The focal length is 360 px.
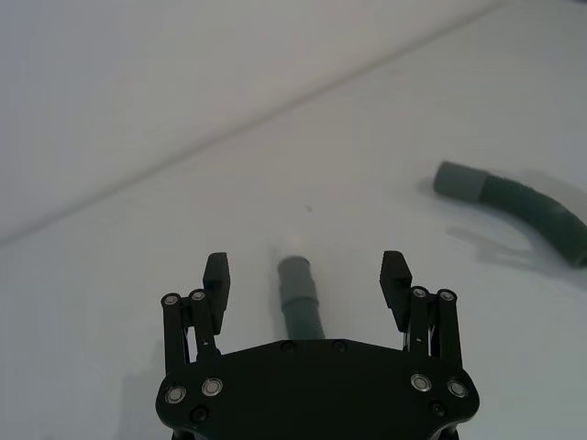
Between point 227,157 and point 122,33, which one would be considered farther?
point 227,157

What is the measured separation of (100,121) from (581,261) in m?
0.412

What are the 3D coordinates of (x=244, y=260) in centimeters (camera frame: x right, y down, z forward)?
(-4.2, 3.5, 31.9)

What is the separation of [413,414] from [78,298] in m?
0.301

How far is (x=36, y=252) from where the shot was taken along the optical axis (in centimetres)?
33.9

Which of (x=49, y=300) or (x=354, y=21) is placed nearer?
(x=49, y=300)

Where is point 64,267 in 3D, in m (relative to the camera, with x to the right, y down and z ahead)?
(-0.208, 0.042, 0.326)

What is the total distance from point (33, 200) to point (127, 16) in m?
0.192

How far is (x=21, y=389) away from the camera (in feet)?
0.824

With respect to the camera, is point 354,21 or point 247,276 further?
point 354,21

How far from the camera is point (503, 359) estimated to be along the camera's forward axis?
22.4cm

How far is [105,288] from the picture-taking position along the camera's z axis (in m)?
0.312

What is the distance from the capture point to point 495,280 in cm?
26.4

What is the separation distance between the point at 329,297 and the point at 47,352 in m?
0.217

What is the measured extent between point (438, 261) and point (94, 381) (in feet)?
0.891

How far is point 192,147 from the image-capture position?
0.417 metres

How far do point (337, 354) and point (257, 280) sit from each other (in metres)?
0.198

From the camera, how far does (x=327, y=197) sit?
1.182 feet

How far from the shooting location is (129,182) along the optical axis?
0.396 meters

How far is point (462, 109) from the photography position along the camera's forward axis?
430 millimetres

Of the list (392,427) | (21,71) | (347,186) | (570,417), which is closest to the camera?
(392,427)

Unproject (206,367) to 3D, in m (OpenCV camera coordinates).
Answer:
(-0.025, 0.042, 0.105)

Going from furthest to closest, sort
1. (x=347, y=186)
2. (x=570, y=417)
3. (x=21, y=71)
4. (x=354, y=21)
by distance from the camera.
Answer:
(x=354, y=21), (x=347, y=186), (x=21, y=71), (x=570, y=417)
